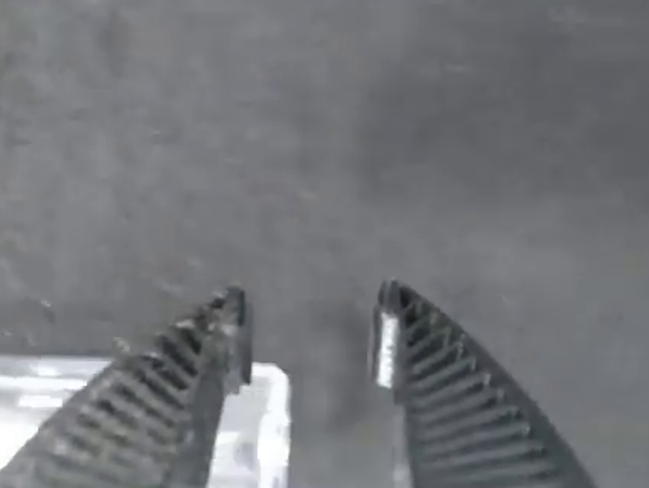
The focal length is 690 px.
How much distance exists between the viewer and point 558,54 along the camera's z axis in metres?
0.132

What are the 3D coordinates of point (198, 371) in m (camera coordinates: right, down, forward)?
(-0.019, 0.020, 0.107)

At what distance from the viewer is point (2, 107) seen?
0.139m

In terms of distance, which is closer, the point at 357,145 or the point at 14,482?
the point at 14,482

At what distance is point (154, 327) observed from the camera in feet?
0.541

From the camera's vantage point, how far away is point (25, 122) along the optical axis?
14.1 centimetres

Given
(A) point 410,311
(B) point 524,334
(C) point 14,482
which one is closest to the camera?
(C) point 14,482

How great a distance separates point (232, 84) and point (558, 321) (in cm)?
9.2

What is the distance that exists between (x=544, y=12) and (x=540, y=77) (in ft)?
0.040

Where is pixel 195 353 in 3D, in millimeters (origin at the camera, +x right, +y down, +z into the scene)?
(-21, 18, 112)

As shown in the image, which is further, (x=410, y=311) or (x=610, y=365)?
(x=610, y=365)

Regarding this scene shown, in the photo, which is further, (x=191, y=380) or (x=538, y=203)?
(x=538, y=203)

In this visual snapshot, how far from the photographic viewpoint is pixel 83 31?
0.132 m

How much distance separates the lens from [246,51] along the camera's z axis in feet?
0.436

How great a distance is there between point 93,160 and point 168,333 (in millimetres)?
50

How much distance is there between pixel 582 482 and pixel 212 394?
0.183ft

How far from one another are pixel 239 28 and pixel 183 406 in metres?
0.072

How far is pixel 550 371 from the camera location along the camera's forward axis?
16.9 centimetres

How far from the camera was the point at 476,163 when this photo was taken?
143 millimetres

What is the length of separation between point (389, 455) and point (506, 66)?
10.5 centimetres

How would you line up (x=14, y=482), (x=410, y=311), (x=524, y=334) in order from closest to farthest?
(x=14, y=482), (x=410, y=311), (x=524, y=334)

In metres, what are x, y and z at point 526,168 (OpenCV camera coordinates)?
(0.042, -0.016, 0.144)

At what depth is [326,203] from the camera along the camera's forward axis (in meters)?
0.148
